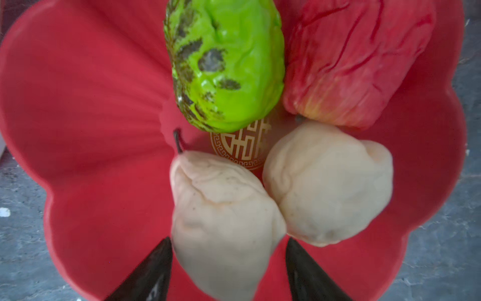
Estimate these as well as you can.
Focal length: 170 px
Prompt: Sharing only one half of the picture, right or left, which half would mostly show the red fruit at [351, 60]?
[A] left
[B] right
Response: B

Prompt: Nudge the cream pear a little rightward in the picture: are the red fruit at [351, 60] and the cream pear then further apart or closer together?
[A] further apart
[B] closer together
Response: B

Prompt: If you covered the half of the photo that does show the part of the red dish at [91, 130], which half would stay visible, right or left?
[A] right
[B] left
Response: A

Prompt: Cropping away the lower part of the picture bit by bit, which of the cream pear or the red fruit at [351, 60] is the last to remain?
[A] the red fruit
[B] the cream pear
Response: A

